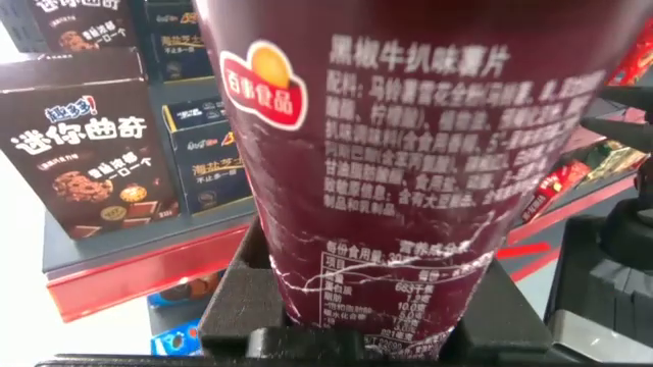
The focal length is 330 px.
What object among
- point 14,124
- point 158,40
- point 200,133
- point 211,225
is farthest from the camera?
point 158,40

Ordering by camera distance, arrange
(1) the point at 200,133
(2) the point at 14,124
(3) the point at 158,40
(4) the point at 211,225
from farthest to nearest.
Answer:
1. (3) the point at 158,40
2. (4) the point at 211,225
3. (1) the point at 200,133
4. (2) the point at 14,124

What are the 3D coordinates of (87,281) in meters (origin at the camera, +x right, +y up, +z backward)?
(-0.209, -0.082, -0.285)

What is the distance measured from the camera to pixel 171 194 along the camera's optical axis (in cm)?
30.3

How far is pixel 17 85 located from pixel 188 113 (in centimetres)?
10.3

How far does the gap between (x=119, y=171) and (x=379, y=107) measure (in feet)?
0.925

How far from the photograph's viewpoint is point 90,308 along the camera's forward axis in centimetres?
29.4

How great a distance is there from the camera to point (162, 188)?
0.294m

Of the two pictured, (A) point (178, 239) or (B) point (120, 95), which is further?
(A) point (178, 239)

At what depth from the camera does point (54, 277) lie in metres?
0.276

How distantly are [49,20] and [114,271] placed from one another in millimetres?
271

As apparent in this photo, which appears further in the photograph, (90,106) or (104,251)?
(104,251)

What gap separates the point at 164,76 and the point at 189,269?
274 mm

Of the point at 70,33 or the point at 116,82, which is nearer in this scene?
the point at 116,82

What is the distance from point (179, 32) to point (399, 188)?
0.473 m

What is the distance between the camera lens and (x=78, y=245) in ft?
0.957

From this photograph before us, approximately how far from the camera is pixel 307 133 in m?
0.042

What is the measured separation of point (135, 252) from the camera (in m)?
0.302

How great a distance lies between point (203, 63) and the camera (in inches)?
18.35

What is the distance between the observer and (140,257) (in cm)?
30.2

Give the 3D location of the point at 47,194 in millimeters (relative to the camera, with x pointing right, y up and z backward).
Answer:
(-211, -6, -247)

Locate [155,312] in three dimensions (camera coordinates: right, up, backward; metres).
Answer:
(-0.312, -0.226, -0.596)

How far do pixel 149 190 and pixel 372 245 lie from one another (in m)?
0.288
